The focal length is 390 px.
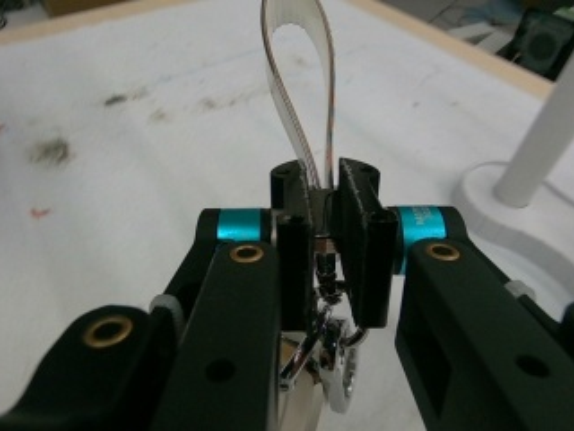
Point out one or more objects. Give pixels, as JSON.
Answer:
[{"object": "shiny metal clip", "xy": [332, 345]}]

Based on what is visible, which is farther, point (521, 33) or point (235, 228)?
point (521, 33)

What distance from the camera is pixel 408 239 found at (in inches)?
3.41

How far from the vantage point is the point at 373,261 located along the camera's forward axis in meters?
0.09

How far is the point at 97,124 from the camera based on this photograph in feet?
0.92

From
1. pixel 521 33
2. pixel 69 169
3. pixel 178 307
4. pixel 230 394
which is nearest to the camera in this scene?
pixel 230 394

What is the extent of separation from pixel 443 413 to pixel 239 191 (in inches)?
7.46

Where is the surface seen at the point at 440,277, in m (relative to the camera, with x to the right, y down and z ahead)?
(0.027, 0.011, 0.068)

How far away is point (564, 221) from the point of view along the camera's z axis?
8.33 inches

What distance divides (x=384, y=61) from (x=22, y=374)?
1.126ft

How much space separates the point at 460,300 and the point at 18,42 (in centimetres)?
44.3

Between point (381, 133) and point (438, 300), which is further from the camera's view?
point (381, 133)

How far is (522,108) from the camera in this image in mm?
307

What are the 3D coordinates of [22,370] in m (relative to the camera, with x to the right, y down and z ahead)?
(-0.113, 0.066, 0.166)

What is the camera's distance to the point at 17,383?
163 millimetres

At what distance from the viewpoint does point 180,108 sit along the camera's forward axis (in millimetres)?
295

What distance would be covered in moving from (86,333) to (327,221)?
7.0 centimetres

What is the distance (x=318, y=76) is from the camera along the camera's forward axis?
1.087ft
